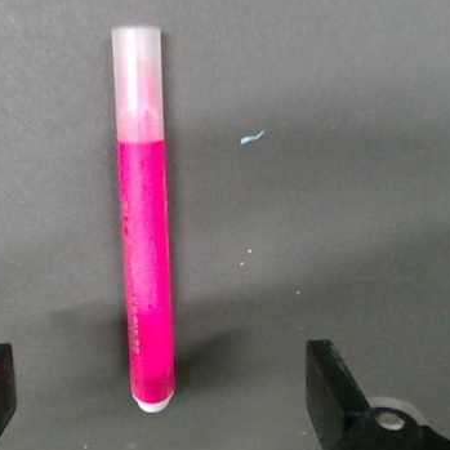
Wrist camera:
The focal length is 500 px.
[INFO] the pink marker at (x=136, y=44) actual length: 14 cm
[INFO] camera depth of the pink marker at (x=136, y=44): 16 cm
